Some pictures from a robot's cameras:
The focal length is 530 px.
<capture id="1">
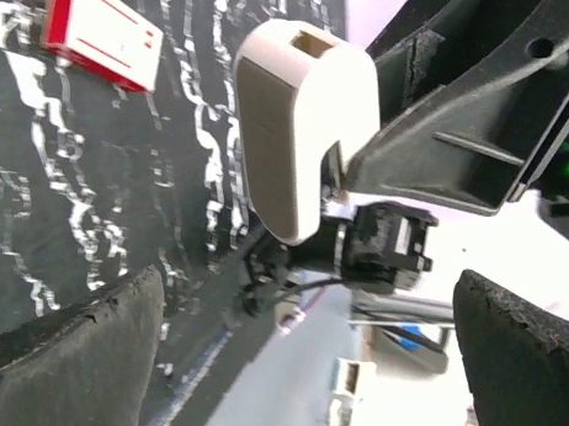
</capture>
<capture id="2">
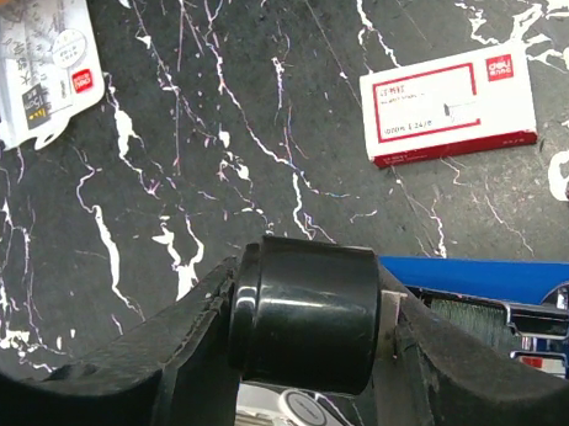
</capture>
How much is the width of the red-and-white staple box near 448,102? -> 0.040 meters
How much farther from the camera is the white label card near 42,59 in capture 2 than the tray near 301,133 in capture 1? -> 0.191 meters
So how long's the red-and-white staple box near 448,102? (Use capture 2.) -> 0.067 meters
